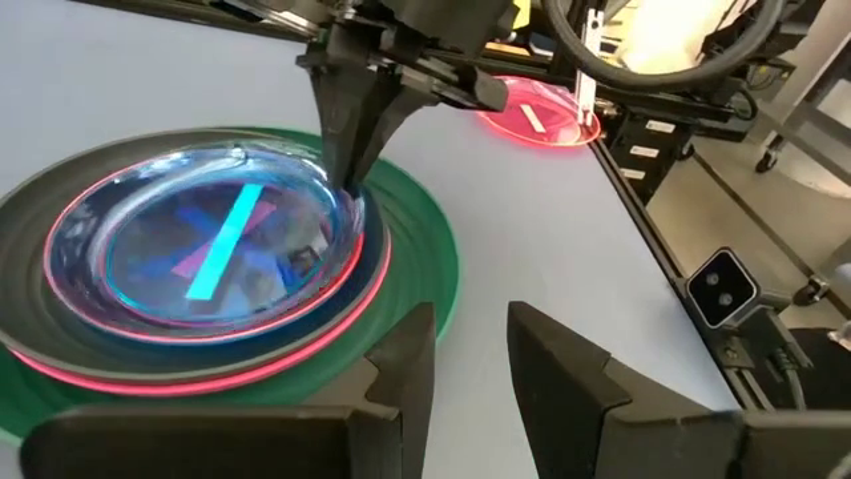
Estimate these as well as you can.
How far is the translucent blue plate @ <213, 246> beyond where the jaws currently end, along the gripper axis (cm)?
Roughly 12.7 centimeters.
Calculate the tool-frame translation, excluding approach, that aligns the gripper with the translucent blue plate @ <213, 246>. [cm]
Left by 13.1 centimeters / down by 2.7 centimeters.
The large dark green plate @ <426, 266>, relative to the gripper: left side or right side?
Left.
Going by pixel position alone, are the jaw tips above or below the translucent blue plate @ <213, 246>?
Below.
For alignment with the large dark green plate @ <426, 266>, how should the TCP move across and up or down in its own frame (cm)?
Left by 1.3 centimeters / down by 4.9 centimeters.
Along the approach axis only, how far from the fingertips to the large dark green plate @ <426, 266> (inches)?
Roughly 5.9 inches.
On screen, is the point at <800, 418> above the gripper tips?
No.
